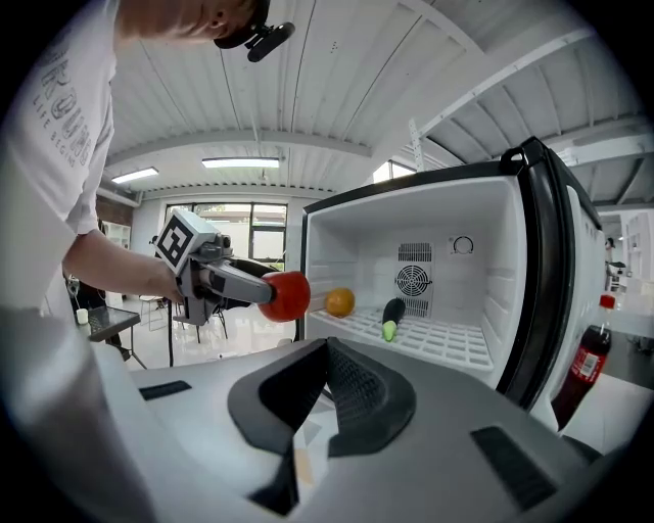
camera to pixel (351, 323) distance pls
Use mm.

301 mm

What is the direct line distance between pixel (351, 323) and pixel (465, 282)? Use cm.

28.0 cm

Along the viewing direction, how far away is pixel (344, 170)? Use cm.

278.4 cm

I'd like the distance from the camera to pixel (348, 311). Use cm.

33.2 cm

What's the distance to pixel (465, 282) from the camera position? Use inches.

11.2 in

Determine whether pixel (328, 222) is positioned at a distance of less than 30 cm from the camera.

no

